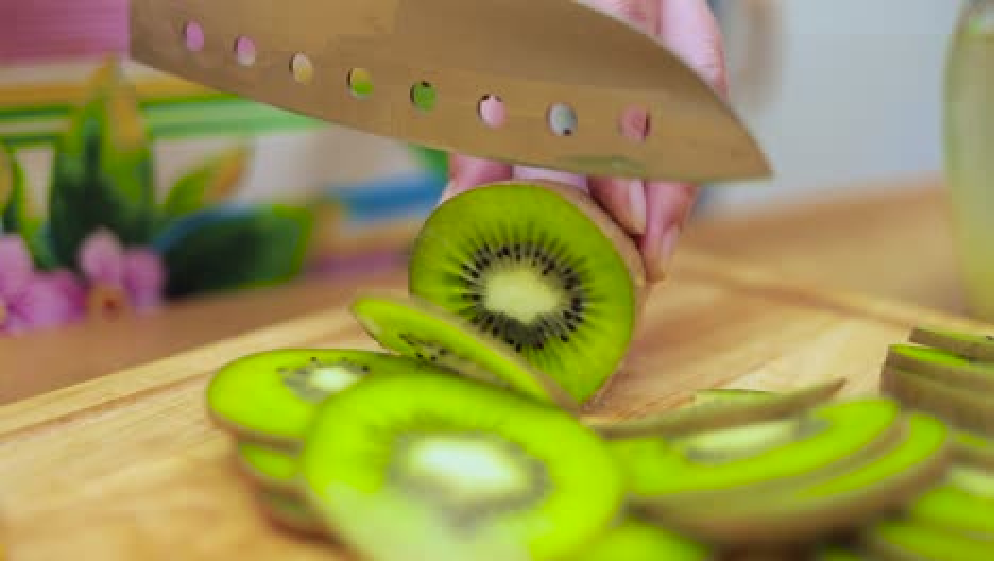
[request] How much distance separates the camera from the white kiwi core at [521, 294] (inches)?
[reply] It's 15.6 inches away.
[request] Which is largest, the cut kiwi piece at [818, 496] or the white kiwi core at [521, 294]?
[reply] The cut kiwi piece is the bigger object.
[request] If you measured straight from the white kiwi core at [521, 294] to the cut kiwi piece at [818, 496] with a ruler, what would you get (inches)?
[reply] About 3.8 inches.
